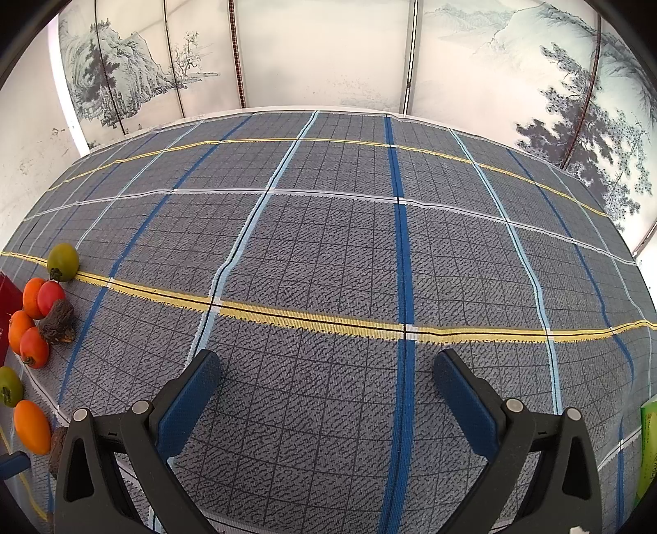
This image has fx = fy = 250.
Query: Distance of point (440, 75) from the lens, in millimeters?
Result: ~437 millimeters
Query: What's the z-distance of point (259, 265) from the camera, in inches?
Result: ~5.7 inches
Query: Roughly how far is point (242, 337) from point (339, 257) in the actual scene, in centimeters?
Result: ~7.1 centimeters
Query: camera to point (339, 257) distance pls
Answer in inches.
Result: ~5.8 inches
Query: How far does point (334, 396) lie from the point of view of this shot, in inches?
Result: ~4.0 inches
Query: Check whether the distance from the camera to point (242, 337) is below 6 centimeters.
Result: no
